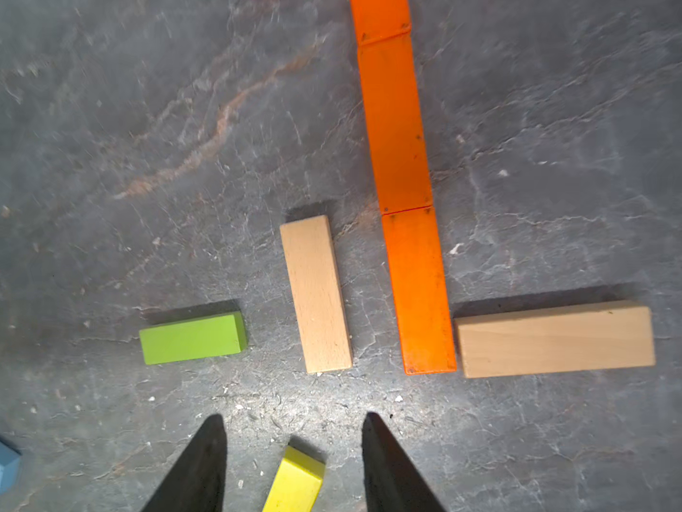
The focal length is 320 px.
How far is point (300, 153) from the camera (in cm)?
21.4
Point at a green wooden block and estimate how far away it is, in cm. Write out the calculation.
Position in the image: (212, 336)
Edges: (190, 320), (196, 358)
Span in the image = √((196 − 190)² + (358 − 320)²) = 38 px
Actual span ≈ 2.5 cm
Depth = focal length × actual span / span in the image = 320 × 2.5 / 38 = 21.1 cm
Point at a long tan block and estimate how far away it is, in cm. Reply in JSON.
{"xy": [599, 336], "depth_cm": 17.2}
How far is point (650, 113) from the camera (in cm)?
17.3
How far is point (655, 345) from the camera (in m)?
0.180
